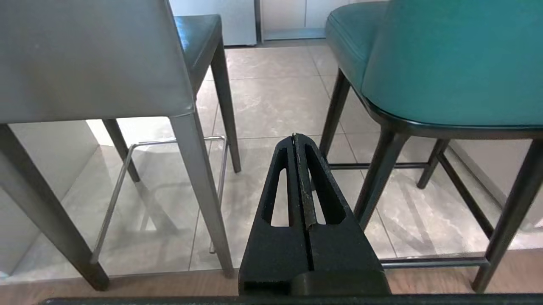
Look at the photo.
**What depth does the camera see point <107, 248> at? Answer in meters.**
around 0.853m

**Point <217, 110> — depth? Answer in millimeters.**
around 1446mm

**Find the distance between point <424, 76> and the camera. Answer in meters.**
around 0.317m

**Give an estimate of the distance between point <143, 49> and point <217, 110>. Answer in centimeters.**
around 109.6cm

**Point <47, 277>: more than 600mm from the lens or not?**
yes

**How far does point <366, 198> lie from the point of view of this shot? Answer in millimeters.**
around 527mm

